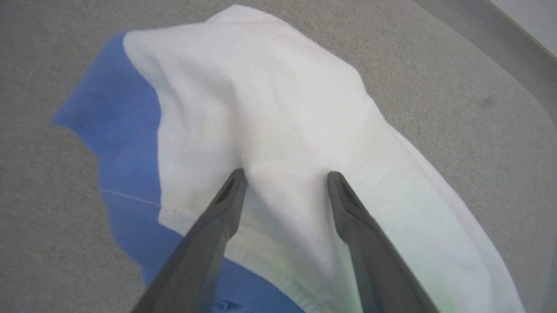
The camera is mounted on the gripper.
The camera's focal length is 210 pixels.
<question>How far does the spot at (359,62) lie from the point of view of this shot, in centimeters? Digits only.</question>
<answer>18.1</answer>
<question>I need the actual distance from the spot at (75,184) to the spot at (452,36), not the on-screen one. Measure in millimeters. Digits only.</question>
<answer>359</answer>
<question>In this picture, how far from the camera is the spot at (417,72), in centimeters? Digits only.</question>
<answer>19.8</answer>
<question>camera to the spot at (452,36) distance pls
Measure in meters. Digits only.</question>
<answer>0.228</answer>
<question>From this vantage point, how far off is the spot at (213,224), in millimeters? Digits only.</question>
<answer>75</answer>
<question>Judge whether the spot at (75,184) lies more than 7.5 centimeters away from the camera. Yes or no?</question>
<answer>Yes</answer>
